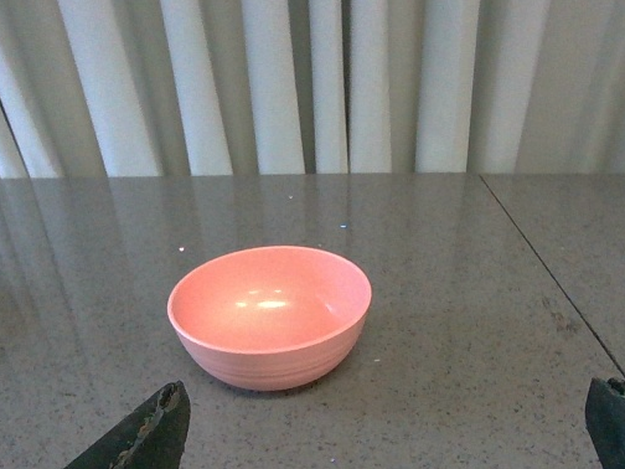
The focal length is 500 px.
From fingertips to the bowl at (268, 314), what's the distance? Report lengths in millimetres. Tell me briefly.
301 mm away.
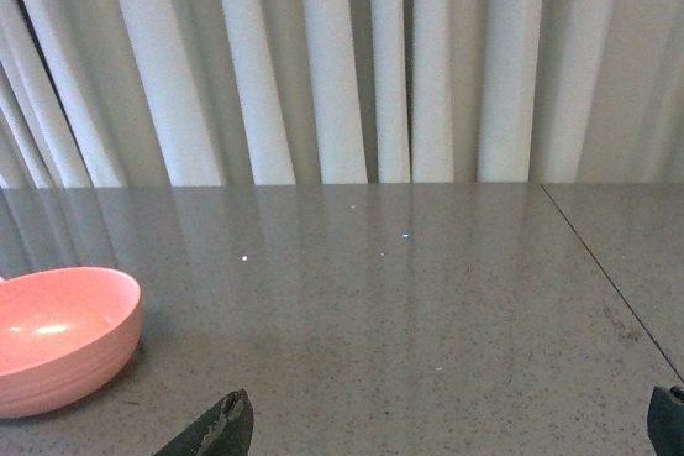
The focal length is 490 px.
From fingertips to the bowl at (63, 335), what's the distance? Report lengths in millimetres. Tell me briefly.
387 mm away.
